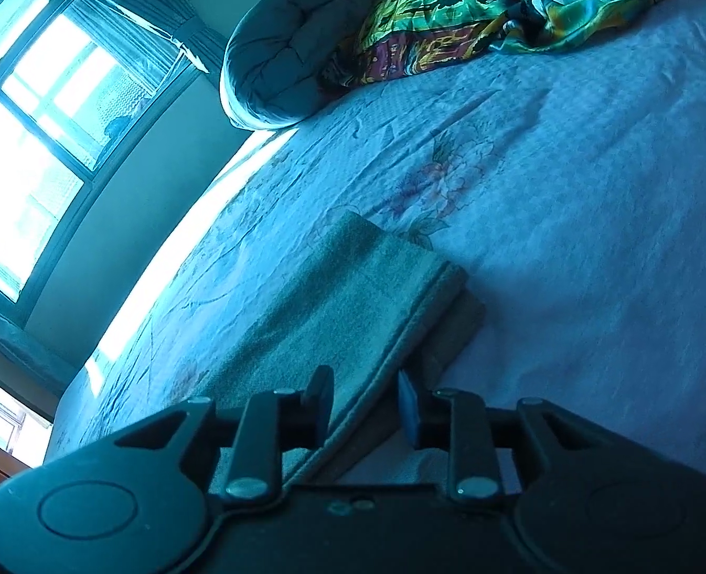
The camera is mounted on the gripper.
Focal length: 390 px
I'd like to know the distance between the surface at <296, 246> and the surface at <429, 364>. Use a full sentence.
The segment joining the surface at <296, 246> and the surface at <429, 364> has a length of 0.205 meters.
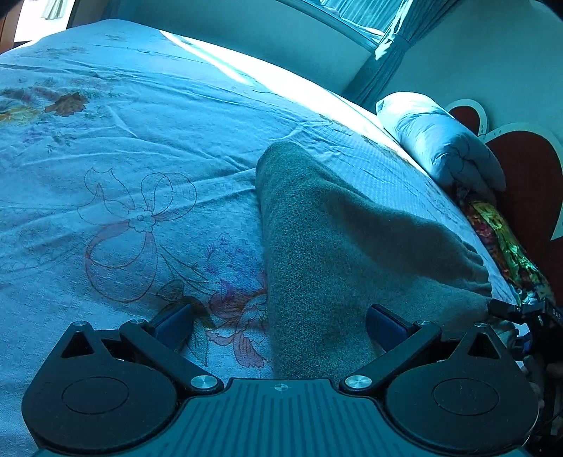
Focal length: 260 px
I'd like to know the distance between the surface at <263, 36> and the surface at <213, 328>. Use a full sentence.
The segment joining the surface at <263, 36> and the surface at <213, 328> has a length of 1.628 meters.
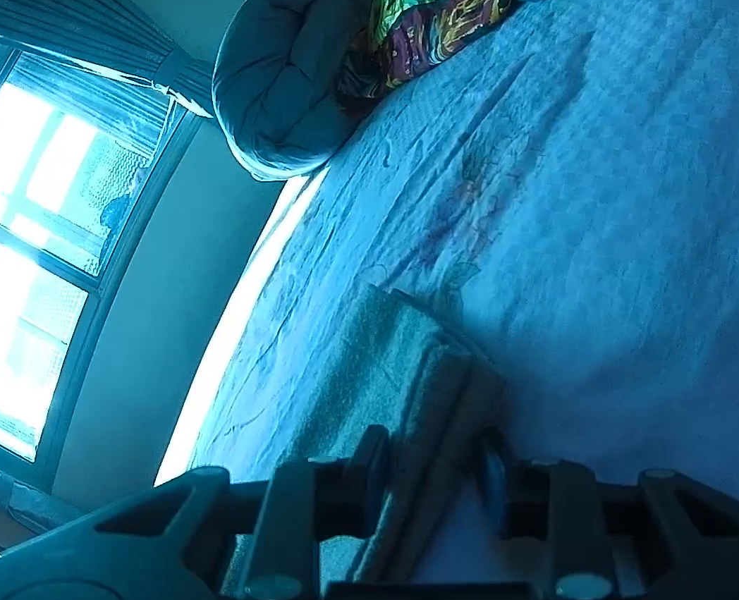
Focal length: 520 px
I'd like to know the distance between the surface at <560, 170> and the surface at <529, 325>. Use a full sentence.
The segment joining the surface at <560, 170> and the surface at <529, 325> has a length of 0.067 meters.
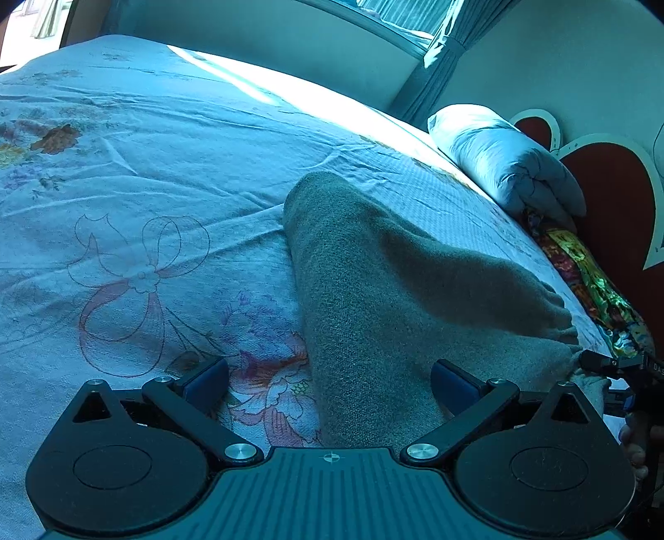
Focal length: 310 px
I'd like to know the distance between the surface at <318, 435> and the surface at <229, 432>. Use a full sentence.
The segment joining the surface at <318, 435> and the surface at <229, 432> has a length of 0.061 meters.
